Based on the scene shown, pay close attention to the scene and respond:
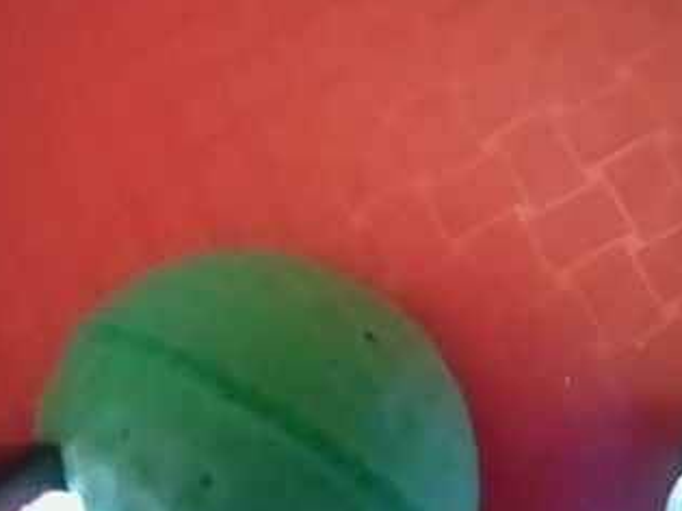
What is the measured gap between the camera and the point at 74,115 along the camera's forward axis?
10.5 cm

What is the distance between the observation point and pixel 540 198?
9.2 cm

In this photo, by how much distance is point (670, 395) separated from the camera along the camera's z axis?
8.8 cm

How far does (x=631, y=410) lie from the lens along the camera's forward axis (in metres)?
0.089

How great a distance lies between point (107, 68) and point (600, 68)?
0.229ft

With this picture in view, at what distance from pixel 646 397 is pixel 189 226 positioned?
6.5cm

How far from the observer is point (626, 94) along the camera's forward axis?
0.296ft

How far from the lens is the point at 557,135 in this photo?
0.301 ft

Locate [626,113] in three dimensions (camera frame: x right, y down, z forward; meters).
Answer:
(0.037, -0.018, 0.090)

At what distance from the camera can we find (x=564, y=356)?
0.298 feet

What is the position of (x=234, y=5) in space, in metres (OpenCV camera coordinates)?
(-0.015, -0.036, 0.101)

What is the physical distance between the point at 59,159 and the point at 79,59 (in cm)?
1.5

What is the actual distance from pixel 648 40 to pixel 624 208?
2.2cm

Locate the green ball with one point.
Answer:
(267, 488)

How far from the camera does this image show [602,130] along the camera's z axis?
91 millimetres
